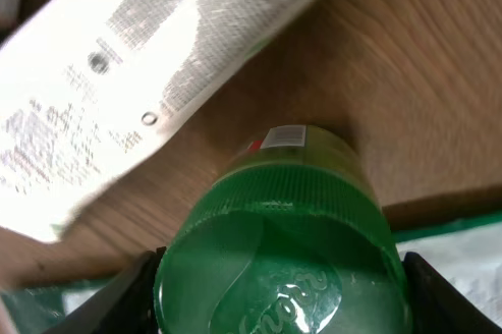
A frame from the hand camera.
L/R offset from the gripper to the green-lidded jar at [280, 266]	0.2 centimetres to the right
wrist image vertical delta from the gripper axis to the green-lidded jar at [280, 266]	1.5 centimetres up
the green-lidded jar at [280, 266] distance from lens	7.6 centimetres
